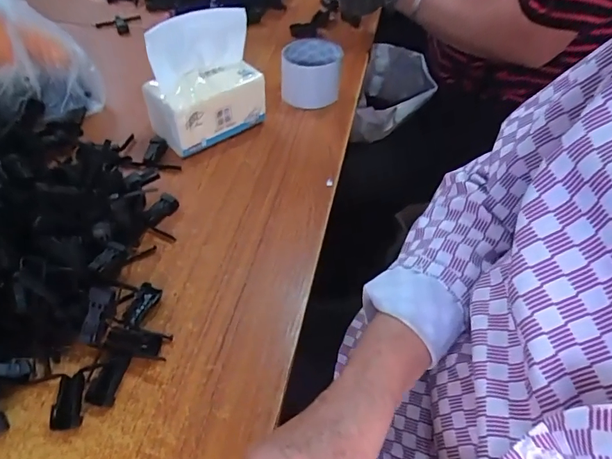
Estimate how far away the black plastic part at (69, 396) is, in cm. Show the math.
Endpoints: (67, 374), (62, 431)
Real size ≈ 4.6 cm
Apparent size = √((67 - 62)² + (431 - 374)²) = 57 px
Focal length ≈ 420 px
Distance from the camera = focal length · real size / apparent size = 420 · 4.6 / 57 = 33.9 cm
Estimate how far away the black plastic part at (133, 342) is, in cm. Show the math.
Endpoints: (106, 335), (170, 342)
Real size ≈ 5.6 cm
Apparent size = √((170 - 106)² + (342 - 335)²) = 64 px
Distance from the camera = focal length · real size / apparent size = 420 · 5.6 / 64 = 36.8 cm
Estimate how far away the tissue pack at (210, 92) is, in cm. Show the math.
Endpoints: (204, 9), (203, 150)
Real size ≈ 18.2 cm
Apparent size = √((204 - 203)² + (150 - 9)²) = 141 px
Distance from the camera = focal length · real size / apparent size = 420 · 18.2 / 141 = 54.2 cm
